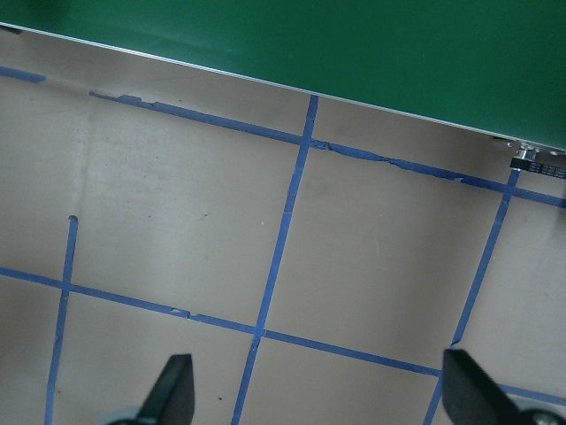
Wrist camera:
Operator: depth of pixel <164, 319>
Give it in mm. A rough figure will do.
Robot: ~514mm
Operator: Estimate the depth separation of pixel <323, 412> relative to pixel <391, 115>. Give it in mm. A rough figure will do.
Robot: ~74mm
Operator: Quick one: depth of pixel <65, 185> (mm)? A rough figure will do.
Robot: ~486mm
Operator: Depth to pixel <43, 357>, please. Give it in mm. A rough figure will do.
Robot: ~531mm
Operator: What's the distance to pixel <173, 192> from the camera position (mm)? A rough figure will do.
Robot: ~483mm
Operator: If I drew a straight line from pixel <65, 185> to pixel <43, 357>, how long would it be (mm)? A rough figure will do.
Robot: ~231mm
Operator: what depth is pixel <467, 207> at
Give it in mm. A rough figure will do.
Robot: ~474mm
